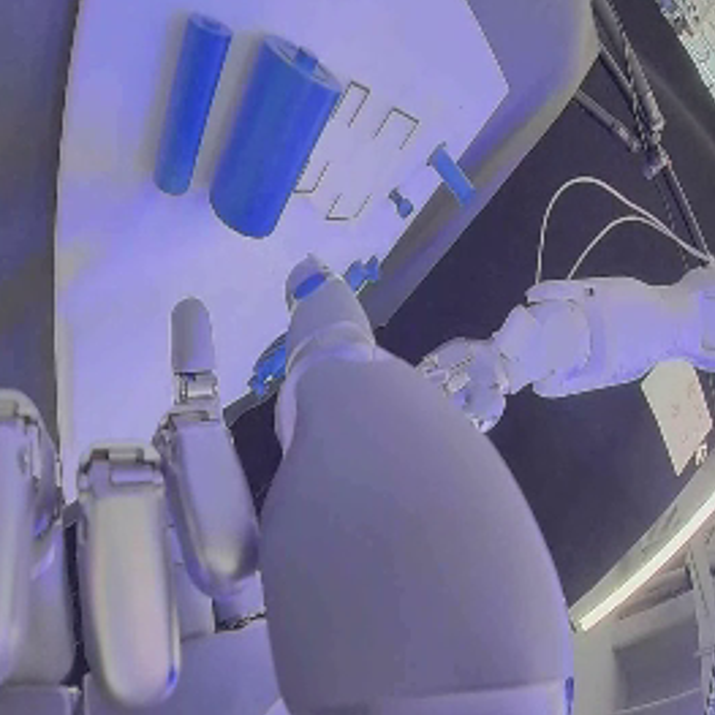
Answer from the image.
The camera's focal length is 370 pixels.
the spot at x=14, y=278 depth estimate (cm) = 9.4
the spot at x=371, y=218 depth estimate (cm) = 30.6
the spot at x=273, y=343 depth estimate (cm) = 36.1
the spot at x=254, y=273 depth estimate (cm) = 23.1
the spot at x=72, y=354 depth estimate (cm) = 14.0
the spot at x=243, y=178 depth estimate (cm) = 12.8
